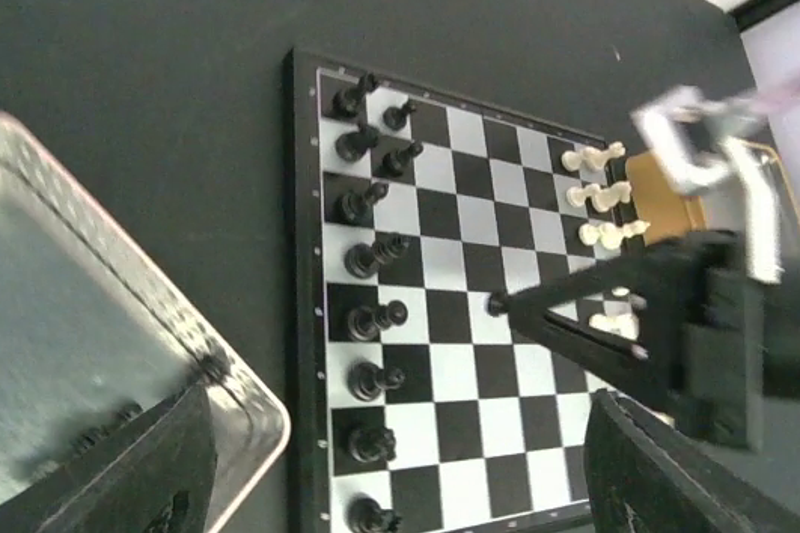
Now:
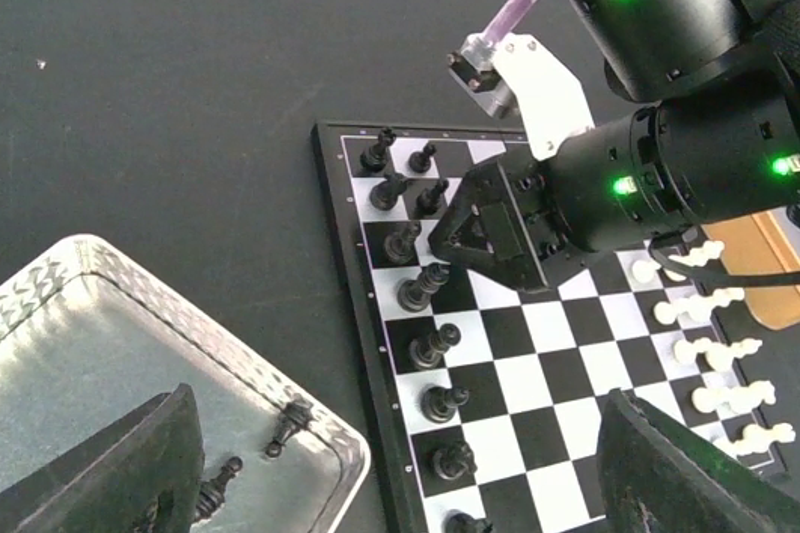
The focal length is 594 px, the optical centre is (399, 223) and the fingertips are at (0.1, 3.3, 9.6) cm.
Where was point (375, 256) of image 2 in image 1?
[329, 210]
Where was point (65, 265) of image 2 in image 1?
out of view
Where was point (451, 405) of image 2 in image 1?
[380, 386]
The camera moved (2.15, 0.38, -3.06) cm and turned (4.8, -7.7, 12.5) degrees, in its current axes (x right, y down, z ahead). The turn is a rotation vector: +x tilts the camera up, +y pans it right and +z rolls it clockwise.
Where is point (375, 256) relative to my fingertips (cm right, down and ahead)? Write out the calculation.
Same point in image 1: (329, 210)
Lens distortion: small
Without the rotation = (329, 210) rotated by (-4.8, 7.7, -12.5) degrees = (413, 266)
Shift in x = 413 - 375 = 38 px
Pixels from centre = 413 - 399 = 14 px
Depth = (focal length × move right - pixels from centre × move ahead) / shift = (594 × 2.15 - 14 × (-3.06)) / 38 = (1277.1 - (-42.84)) / 38 = 1319.94 / 38 = 34.7 cm
Right of the camera = (x - centre x) × depth / focal length = (375 - 399) × 34.7 / 594 = -1.4 cm
Down from the camera = (y - centre y) × depth / focal length = (256 - 223) × 34.7 / 594 = 1.9 cm
Offset = (right, down, depth) - fingertips = (-1.4, 1.9, 34.7) - (0.1, 3.3, 9.6) = (-1.5, -1.4, 25.1) cm
Between the fingers? no
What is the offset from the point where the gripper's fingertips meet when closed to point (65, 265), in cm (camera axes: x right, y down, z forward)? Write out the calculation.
Same point in image 1: out of view, so can't triangulate
Depth ≈ 27.7 cm
Right of the camera = (x - centre x) × depth / focal length = (65 - 399) × 27.7 / 594 = -15.6 cm
Down from the camera = (y - centre y) × depth / focal length = (265 - 223) × 27.7 / 594 = 2.0 cm
Offset = (right, down, depth) - fingertips = (-15.6, 2.0, 27.7) - (0.1, 3.3, 9.6) = (-15.7, -1.3, 18.1) cm
Between the fingers? no
